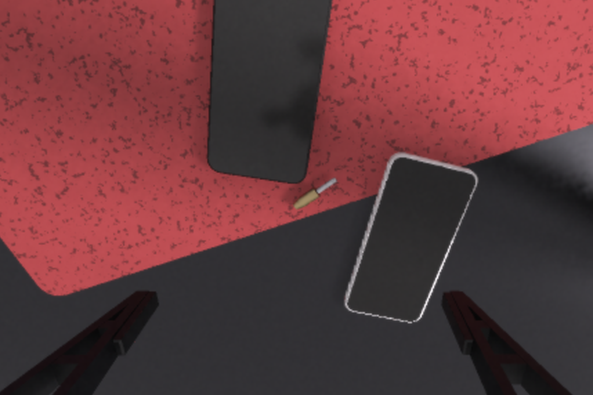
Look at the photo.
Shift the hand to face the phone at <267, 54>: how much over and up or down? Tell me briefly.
Correction is 32 mm to the left and 74 mm up.
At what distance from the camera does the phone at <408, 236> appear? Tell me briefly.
295 mm from the camera.
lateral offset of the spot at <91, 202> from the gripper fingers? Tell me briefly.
Roughly 177 mm to the left.
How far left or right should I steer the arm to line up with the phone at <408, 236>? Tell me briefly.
My estimate is 72 mm to the right.
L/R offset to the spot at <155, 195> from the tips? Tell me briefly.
Looks like 127 mm to the left.
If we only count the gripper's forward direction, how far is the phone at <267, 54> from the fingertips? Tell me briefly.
160 mm from the fingertips.
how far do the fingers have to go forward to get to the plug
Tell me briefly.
About 158 mm along the axis.
